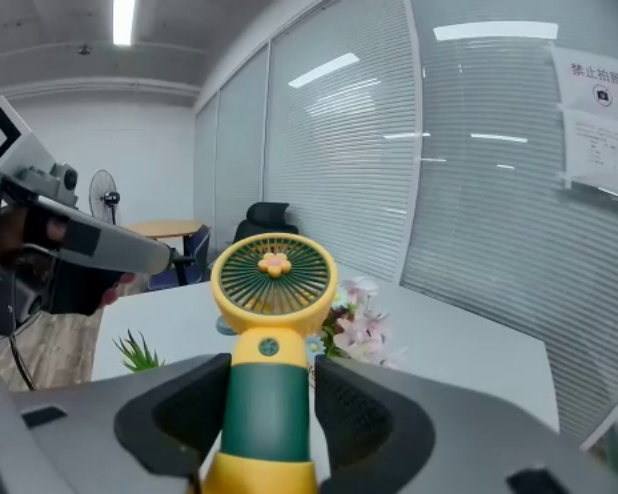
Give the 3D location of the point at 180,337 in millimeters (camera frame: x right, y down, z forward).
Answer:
(-282, 204, 366)

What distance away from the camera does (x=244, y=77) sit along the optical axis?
5.109ft

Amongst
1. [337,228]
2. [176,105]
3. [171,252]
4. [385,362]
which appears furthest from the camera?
[176,105]

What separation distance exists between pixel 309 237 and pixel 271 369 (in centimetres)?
111.6

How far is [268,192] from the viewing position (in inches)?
57.27

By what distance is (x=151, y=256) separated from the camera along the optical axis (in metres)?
0.114

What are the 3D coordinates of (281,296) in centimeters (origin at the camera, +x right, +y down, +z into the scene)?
(-1.5, 2.8, 11.2)

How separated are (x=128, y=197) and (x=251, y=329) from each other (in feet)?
11.879

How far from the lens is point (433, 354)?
41.1cm

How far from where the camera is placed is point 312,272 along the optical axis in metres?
0.124

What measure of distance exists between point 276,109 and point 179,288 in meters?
1.352

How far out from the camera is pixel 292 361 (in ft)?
0.306

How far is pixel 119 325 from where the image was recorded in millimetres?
339

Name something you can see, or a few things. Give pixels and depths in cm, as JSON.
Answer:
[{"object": "yellow handheld fan", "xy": [275, 281], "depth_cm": 11.8}, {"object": "small green sprig", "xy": [137, 350], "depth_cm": 19.2}]

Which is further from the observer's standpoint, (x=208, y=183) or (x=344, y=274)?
(x=208, y=183)

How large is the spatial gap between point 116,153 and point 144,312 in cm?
336.2

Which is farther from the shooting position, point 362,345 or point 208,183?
point 208,183

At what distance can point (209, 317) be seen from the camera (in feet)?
1.513
